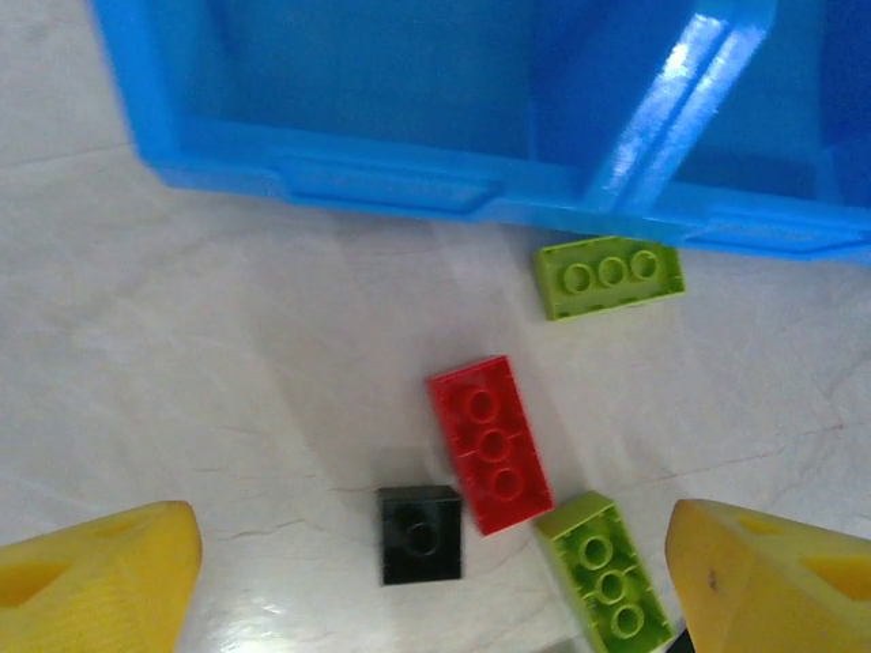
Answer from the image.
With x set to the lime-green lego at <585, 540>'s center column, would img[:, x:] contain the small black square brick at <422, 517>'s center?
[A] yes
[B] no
B
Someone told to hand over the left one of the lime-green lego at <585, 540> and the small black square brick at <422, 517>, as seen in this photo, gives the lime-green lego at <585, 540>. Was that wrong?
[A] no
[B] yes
B
